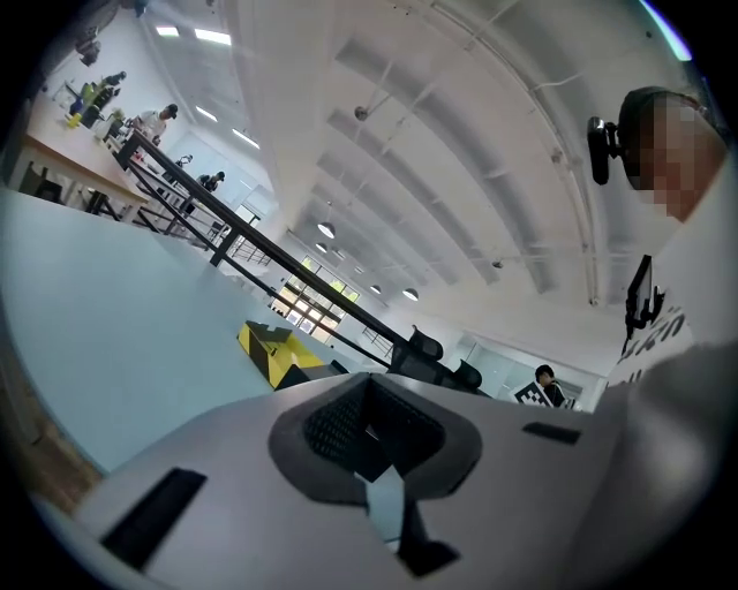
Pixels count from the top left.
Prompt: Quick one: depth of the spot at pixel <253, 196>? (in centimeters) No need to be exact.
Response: ~429 centimeters.

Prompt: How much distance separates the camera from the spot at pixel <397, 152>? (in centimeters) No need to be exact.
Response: ~258 centimeters.

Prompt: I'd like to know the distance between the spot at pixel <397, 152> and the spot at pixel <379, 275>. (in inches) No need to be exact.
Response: ~193 inches.

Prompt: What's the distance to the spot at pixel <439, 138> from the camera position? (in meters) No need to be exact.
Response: ~1.85 meters.

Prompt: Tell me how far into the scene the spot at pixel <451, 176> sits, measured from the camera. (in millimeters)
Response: ~2407 millimeters.

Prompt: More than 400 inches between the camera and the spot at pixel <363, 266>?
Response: No.

